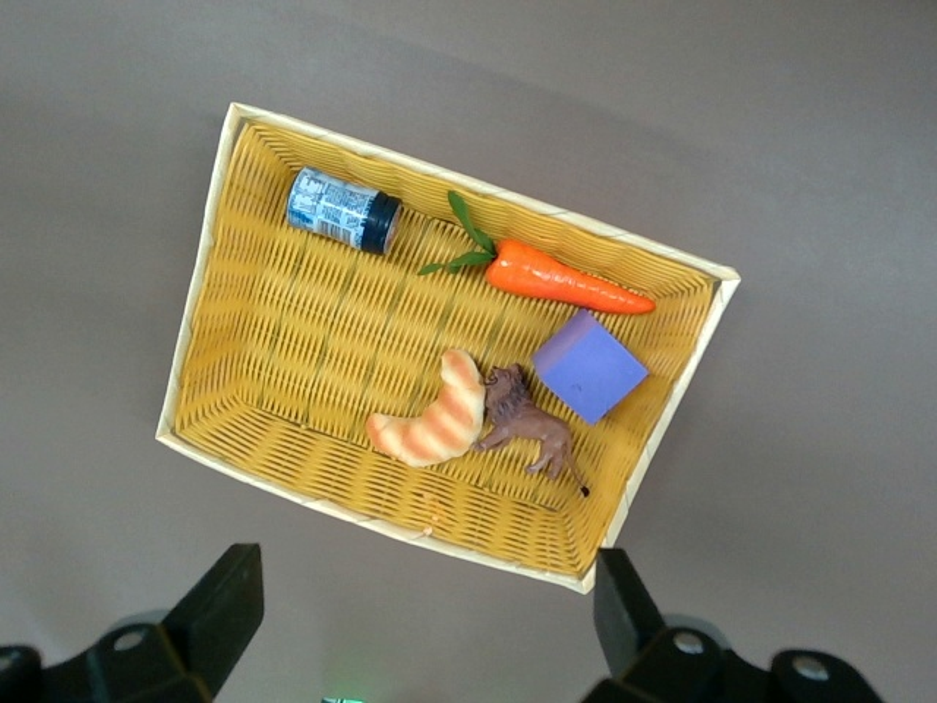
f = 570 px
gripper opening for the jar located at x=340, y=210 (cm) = 5
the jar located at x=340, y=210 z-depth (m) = 0.42
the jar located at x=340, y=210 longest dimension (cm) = 8
